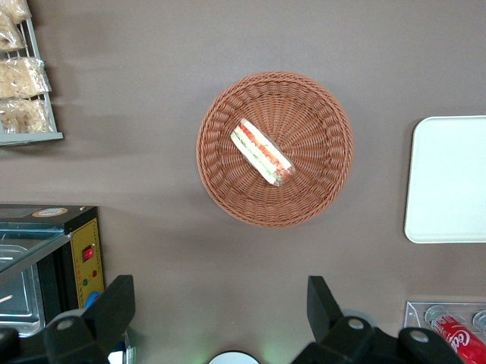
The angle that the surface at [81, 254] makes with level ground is 89°.
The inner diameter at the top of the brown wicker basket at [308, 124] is 0.275 m.
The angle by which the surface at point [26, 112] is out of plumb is 85°.
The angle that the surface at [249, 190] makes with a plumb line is 84°.
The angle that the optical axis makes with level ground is 79°.
